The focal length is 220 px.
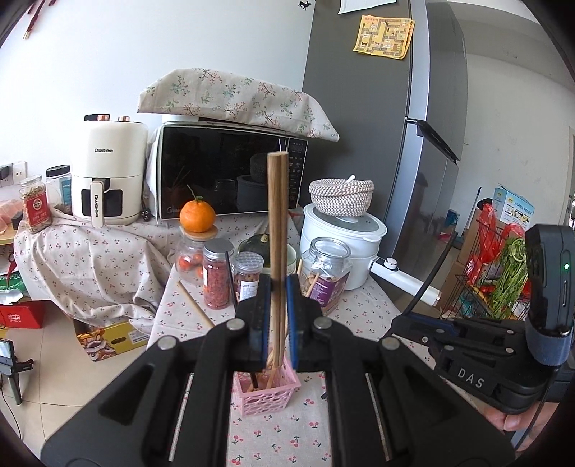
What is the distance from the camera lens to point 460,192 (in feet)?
6.30

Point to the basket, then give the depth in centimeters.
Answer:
(266, 395), 21.0 centimeters

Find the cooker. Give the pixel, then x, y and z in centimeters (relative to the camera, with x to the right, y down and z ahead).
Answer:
[363, 251], at (20.4, 6.3, 49.9)

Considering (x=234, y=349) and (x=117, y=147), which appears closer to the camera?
(x=234, y=349)

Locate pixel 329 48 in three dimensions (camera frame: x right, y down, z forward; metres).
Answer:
(0.224, -0.776, 0.717)

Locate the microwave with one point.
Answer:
[230,172]

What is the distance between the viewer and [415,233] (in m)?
0.74

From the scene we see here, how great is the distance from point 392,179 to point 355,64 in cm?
47.3

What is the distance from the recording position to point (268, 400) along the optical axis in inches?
8.68

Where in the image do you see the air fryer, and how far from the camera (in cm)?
(107, 172), 42.8 cm

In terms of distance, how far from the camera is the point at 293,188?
0.71 meters

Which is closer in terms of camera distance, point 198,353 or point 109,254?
point 198,353

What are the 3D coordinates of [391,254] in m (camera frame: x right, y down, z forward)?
(0.375, 0.097, 0.657)

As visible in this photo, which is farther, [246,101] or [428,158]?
[428,158]

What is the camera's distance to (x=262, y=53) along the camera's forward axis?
0.75m

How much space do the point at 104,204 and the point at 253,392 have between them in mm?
552

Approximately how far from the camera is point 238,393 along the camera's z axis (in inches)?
7.54

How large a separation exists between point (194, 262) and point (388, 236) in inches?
23.18

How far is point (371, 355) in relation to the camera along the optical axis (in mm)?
63

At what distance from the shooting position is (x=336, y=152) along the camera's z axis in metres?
0.80

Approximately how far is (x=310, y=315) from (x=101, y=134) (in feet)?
1.97
